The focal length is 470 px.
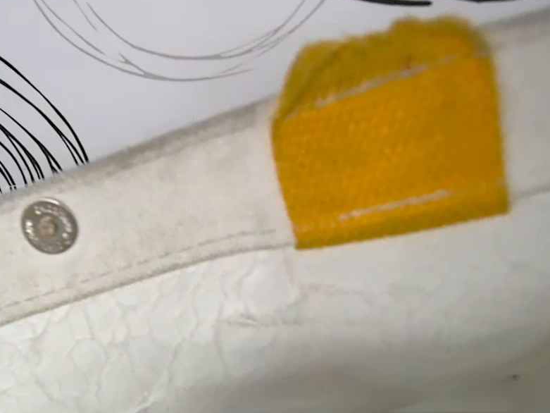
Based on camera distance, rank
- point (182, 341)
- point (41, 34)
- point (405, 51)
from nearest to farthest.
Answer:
point (405, 51)
point (182, 341)
point (41, 34)

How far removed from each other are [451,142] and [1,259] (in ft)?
0.325

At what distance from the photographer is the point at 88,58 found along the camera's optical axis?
0.333 meters

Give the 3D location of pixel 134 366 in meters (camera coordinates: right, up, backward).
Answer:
(-0.038, -0.040, -0.119)

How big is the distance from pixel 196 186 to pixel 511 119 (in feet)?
0.184

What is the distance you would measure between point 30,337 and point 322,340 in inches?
2.99

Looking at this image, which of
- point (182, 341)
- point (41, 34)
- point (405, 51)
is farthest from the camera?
point (41, 34)

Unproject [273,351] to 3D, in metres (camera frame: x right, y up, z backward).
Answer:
(-0.001, -0.035, -0.120)

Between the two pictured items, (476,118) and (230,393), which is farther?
(230,393)

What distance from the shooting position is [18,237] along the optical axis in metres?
0.102

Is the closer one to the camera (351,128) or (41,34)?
(351,128)

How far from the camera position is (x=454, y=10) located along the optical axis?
0.312 meters

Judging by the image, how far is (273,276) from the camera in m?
0.109

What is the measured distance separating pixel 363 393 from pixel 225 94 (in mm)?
255

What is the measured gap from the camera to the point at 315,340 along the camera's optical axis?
11.9cm

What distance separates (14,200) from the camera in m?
0.100

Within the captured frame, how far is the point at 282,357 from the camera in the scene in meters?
0.122

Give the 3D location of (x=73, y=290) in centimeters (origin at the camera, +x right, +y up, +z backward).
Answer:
(-5.0, -1.9, -10.9)

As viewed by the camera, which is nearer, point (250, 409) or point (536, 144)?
point (536, 144)

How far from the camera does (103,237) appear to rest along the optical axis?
0.342 ft

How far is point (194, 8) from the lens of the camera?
30.9 centimetres

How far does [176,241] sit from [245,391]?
0.158 feet
